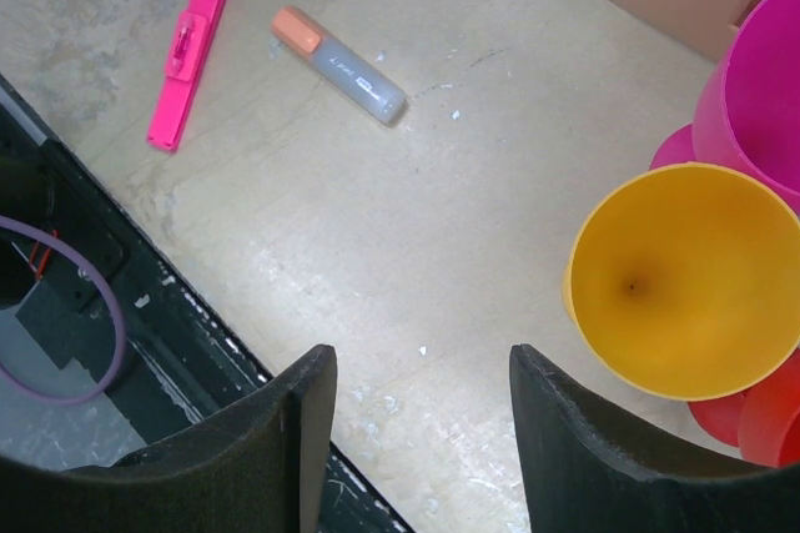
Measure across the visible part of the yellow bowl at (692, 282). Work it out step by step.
Actual size ≈ 8.3 cm
Edges: (611, 193), (774, 369)
Apparent size = √((774 − 611)² + (369 − 193)²) = 240 px
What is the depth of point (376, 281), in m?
0.39
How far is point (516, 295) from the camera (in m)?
0.37
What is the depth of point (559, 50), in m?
0.36
